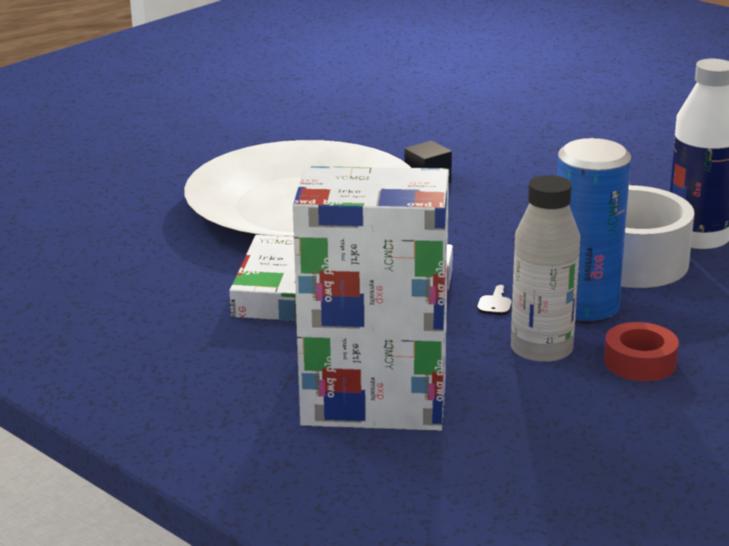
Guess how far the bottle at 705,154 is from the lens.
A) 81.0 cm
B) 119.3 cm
B
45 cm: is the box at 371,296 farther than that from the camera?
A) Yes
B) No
A
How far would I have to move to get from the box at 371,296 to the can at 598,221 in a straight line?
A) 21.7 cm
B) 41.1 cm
A
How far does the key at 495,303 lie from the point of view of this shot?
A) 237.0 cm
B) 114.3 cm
B
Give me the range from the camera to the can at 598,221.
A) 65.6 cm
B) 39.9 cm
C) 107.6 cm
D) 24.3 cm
C
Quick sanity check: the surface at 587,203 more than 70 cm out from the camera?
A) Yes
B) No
A
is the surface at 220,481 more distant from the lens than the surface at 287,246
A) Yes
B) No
B
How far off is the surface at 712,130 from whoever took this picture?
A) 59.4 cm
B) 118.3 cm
B
